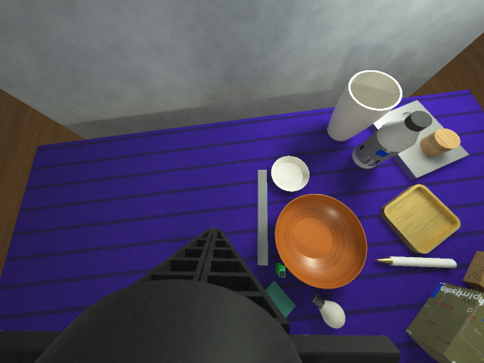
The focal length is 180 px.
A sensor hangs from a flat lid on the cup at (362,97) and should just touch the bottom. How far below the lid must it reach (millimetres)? 127
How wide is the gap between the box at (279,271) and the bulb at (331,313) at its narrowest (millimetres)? 62
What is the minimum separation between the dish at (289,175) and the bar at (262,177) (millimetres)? 14
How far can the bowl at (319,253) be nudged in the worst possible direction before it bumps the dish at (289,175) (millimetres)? 25
